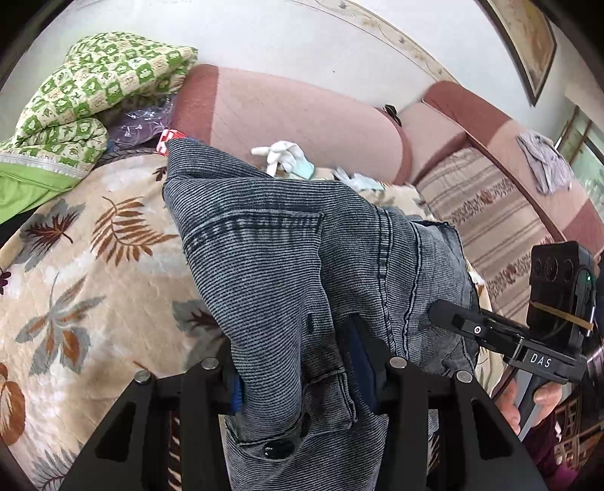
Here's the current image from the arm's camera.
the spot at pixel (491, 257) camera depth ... 52.6 cm
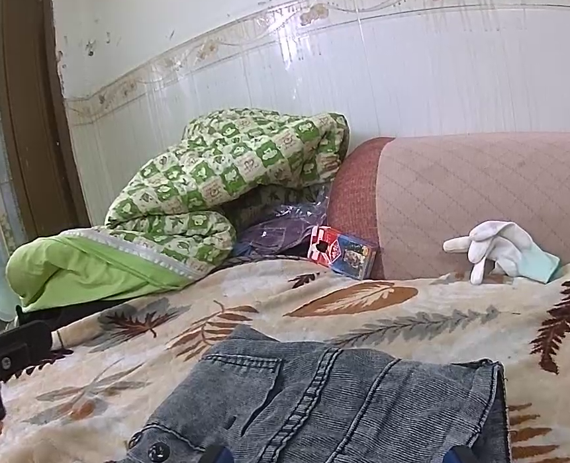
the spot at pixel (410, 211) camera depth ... 59.8 cm
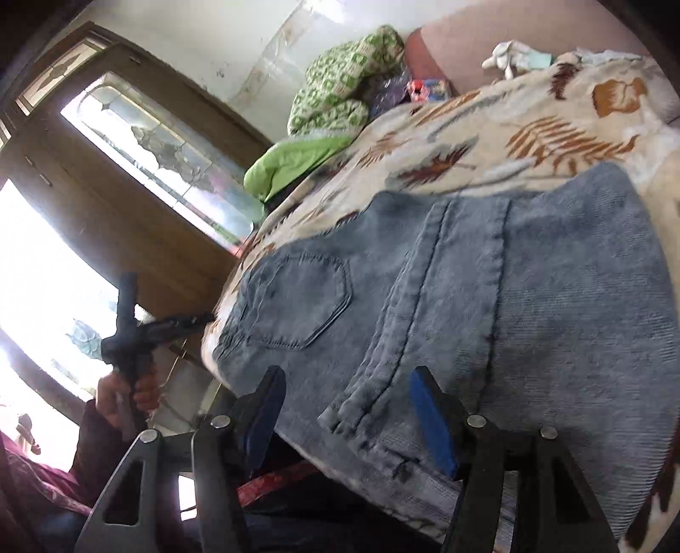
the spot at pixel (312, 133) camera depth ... 59.8 cm
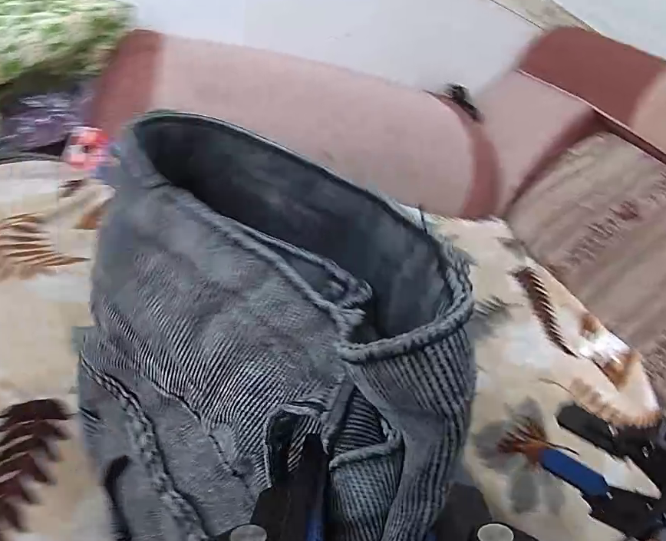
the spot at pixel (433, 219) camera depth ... 88.1 cm
